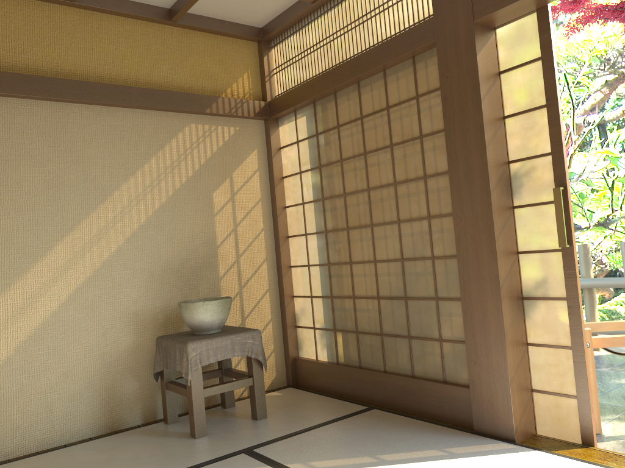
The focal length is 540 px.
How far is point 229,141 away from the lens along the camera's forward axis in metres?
4.36

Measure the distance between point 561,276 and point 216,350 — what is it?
2051 mm

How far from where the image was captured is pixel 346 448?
2919 millimetres

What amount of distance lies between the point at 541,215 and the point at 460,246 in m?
0.45

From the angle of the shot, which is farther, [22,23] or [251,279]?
[251,279]

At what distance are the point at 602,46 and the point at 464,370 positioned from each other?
267 inches

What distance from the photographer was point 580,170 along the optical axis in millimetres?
8065

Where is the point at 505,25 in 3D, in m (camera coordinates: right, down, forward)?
(1.06, -1.14, 2.96)

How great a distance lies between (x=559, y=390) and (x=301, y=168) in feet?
8.01

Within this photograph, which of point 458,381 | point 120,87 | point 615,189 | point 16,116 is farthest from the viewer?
point 615,189

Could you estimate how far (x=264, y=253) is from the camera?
446 centimetres

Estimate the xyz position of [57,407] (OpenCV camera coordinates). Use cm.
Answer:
(-163, 111, 345)

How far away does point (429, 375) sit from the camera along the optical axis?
3373mm

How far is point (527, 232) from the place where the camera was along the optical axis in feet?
9.57

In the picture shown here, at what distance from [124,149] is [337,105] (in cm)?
155

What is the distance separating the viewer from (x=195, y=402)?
10.9 feet

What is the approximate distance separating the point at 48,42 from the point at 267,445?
9.65ft

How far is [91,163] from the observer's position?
3696 millimetres

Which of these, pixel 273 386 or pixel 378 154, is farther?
pixel 273 386

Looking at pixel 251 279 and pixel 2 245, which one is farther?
pixel 251 279

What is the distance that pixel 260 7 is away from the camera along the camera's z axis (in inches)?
164

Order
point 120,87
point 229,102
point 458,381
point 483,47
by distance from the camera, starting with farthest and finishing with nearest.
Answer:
1. point 229,102
2. point 120,87
3. point 458,381
4. point 483,47

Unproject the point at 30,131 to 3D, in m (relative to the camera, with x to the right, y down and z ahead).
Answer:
(-1.81, -0.66, 3.48)
